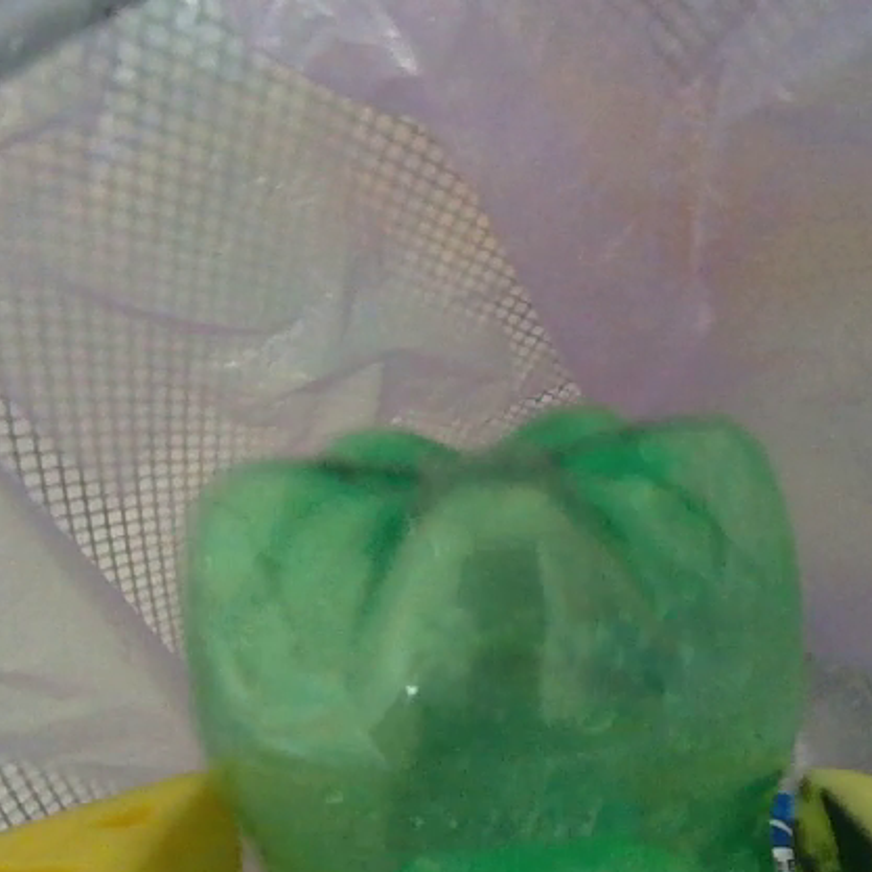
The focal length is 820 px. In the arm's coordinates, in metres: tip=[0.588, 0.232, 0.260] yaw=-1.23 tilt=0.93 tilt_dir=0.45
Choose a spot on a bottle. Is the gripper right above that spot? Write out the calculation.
Bottle: at (498, 678)
Spot straight below the gripper: (513, 814)
Error right in the picture: about 0.002 m
Error up in the picture: about 0.010 m
Picture right, in the arm's axes = (cos(yaw), sin(yaw)) = (cos(-1.23), sin(-1.23)) = (0.334, -0.942)
Picture up, in the arm's axes = (-sin(yaw), cos(yaw)) = (0.942, 0.334)
Move = error right * picture right + error up * picture up = 0.002 * (0.334, -0.942) + 0.010 * (0.942, 0.334) = (0.010, 0.001) m
New position = tip + move = (0.588, 0.232) + (0.010, 0.001) = (0.598, 0.233) m
Distance to move = sqrt(0.010^2 + 0.001^2) = 0.010 m
Lined up (within 0.02 m)? 0.010 < 0.02, so yes
